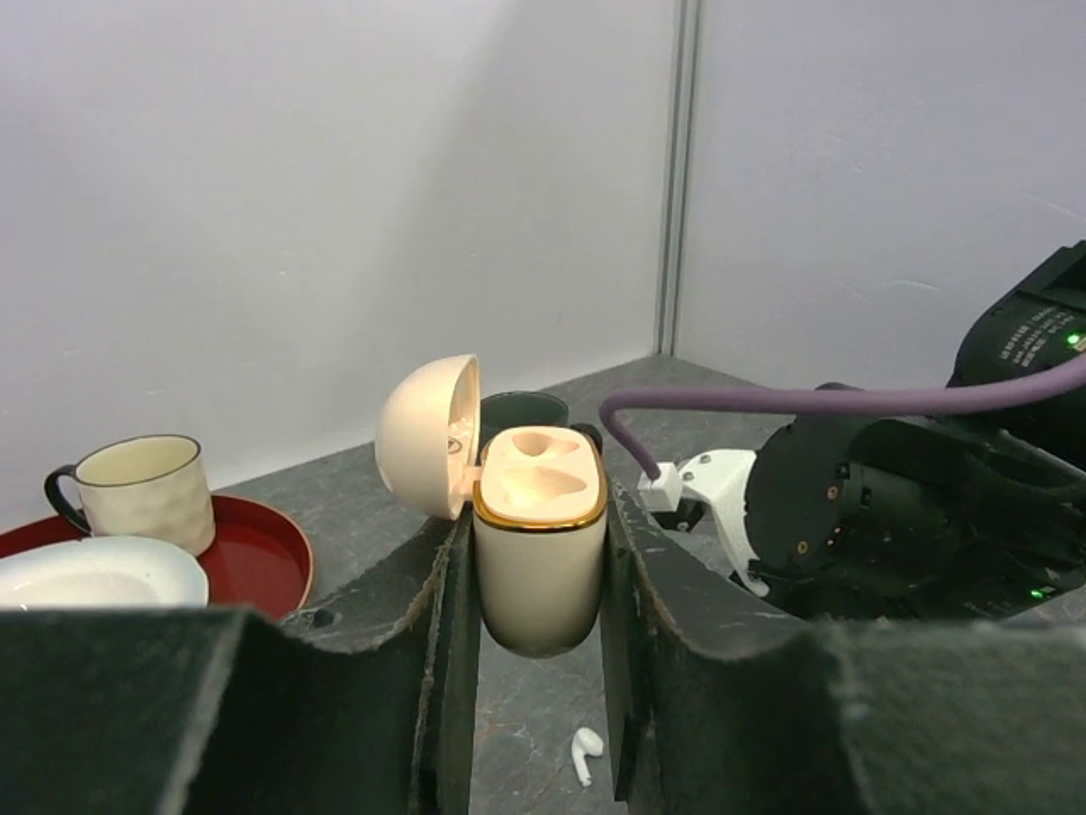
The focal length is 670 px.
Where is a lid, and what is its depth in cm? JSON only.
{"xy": [428, 432], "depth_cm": 10.3}
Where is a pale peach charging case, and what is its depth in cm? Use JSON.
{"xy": [537, 491], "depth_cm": 11.4}
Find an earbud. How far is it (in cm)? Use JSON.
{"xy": [586, 739], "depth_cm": 38.0}
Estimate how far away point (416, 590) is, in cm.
8.6
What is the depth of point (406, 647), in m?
0.064
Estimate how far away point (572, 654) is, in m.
0.457
